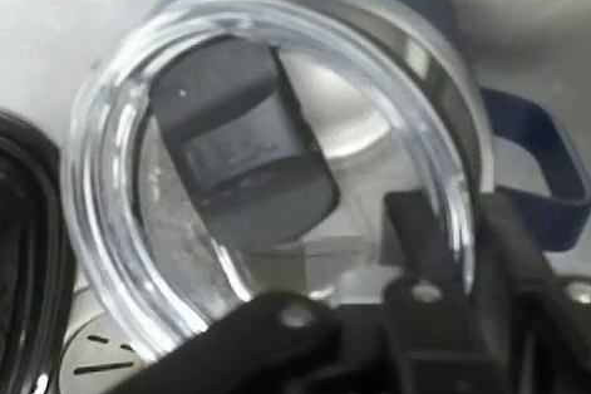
> How far does the dark slider lie from the point of view of this shot?
a. 7.6 in
b. 16.4 in
a
> Could you tell me how long the dark slider is in the real world?
a. 0.9 in
b. 0.6 in
c. 1.3 in
d. 1.8 in
d
> How about the dark slider, does it exceed 2 in across?
a. No
b. Yes
a
